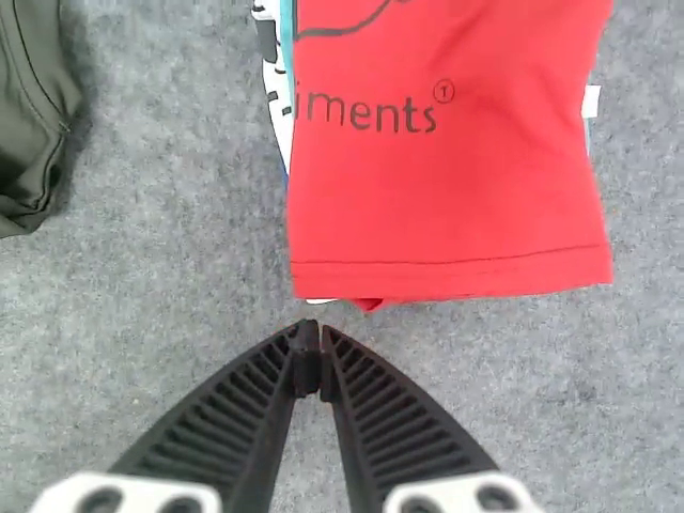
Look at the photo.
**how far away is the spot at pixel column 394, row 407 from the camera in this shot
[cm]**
about 10.0 cm

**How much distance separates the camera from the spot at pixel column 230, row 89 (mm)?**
about 266 mm

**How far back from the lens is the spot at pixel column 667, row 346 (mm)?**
about 332 mm

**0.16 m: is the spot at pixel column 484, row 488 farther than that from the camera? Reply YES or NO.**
NO

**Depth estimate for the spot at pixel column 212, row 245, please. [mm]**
about 270 mm

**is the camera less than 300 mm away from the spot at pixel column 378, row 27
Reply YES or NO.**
YES

